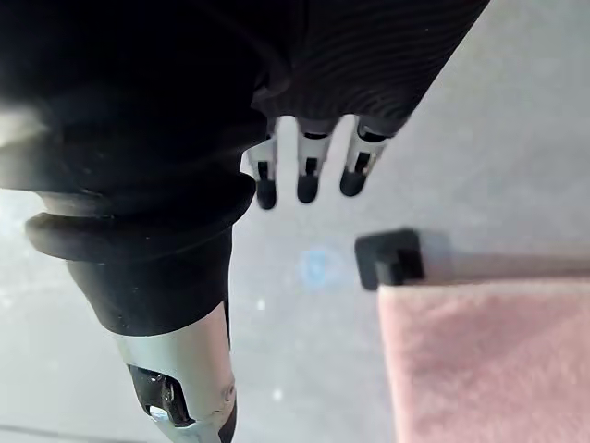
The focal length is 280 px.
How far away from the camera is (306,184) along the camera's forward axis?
182 millimetres

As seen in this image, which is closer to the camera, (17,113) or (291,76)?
(17,113)

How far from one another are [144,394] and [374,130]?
11.5cm

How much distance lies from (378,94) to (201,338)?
0.085m

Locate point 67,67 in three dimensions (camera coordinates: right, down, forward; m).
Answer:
(-0.030, -0.020, 0.035)

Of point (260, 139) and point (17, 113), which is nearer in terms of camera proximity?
point (17, 113)

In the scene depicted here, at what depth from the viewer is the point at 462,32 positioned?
0.222 feet

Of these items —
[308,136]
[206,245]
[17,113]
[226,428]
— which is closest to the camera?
[17,113]

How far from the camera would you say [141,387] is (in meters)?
0.069

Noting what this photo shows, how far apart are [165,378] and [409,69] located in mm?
103

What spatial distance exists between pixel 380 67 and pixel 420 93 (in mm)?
21

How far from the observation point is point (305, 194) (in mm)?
198

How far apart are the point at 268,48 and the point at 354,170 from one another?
0.099 m

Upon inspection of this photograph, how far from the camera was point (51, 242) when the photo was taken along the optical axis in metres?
0.050

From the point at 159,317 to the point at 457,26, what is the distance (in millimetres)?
94

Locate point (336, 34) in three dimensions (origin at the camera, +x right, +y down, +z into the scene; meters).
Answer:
(0.009, -0.041, 0.063)

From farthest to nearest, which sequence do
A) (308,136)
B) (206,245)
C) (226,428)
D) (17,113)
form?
(308,136) > (226,428) > (206,245) > (17,113)

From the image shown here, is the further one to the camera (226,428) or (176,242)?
(226,428)

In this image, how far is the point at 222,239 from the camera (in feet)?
0.212

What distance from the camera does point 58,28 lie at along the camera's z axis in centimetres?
3.5

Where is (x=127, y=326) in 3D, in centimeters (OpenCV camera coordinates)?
(-3.8, 2.4, 6.1)

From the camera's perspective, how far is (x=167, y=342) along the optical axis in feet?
0.212

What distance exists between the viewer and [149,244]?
52 mm
